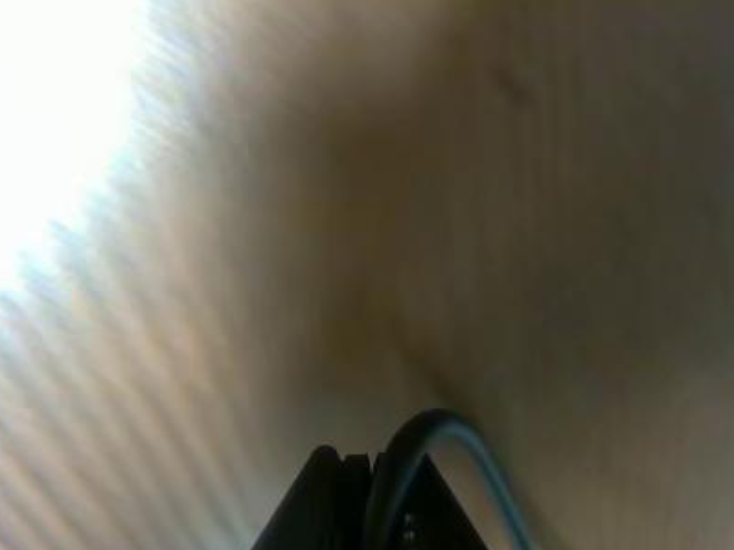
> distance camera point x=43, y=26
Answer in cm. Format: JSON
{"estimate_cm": 6.5}
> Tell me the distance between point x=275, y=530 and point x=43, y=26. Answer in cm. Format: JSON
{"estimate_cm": 6.1}
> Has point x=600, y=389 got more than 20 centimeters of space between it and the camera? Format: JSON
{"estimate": false}
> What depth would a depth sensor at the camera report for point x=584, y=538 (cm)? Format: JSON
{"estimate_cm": 14.3}
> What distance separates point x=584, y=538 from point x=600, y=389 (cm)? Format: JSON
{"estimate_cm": 5.2}
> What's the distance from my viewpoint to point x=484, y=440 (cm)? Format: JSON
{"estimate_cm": 11.7}
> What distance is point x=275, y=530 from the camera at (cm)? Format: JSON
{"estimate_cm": 6.7}
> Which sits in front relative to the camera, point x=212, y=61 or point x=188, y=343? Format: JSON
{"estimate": "point x=212, y=61"}
